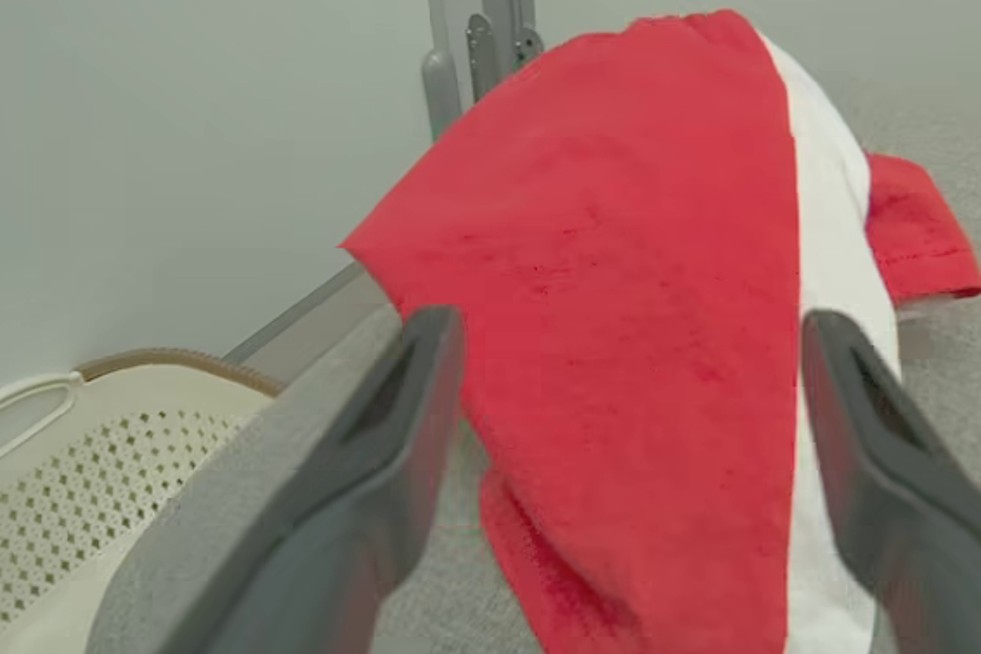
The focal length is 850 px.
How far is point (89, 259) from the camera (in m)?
0.59
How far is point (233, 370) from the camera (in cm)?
61.0
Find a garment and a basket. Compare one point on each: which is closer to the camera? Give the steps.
Garment: at (647, 353), depth ≈ 22.7 cm
Basket: at (40, 510), depth ≈ 60.0 cm
Compare the depths: 22.7 < 60.0
Closer: garment
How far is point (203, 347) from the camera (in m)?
0.71
